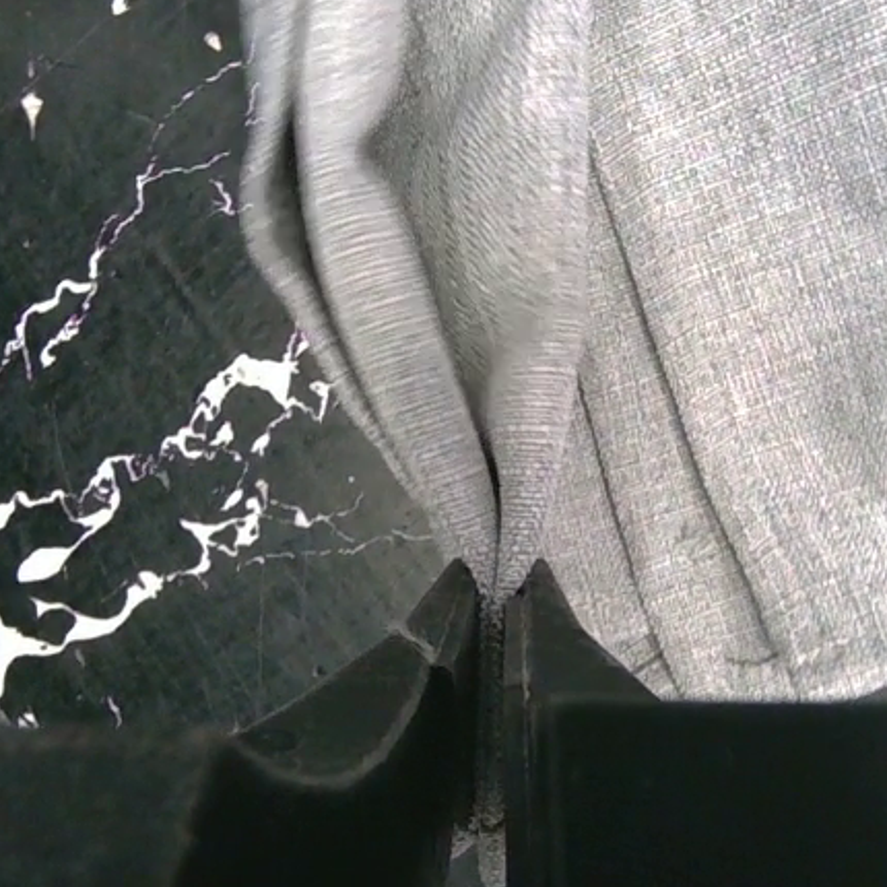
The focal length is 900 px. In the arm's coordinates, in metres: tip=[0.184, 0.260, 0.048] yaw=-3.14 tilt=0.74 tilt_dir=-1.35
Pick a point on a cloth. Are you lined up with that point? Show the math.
Cloth: at (636, 244)
Where the gripper would land if lowered straight down: (530, 529)
Offset right in the picture ≈ 0.022 m
Offset up in the picture ≈ 0.056 m
Picture right, in the arm's axes = (cos(yaw), sin(yaw)) = (cos(-3.14), sin(-3.14)) = (-1.000, -0.002)
Picture up, in the arm's axes = (-sin(yaw), cos(yaw)) = (0.002, -1.000)
Move = offset right · picture right + offset up · picture up = 0.022 · (-1.000, -0.002) + 0.056 · (0.002, -1.000) = (-0.022, -0.056) m
Target = tip + move = (0.184, 0.260) + (-0.022, -0.056) = (0.162, 0.204) m
Distance to move = √((-0.022)² + (-0.056)²) = 0.060 m
Lined up (within 0.02 m)? 0.060 ≥ 0.02, so no
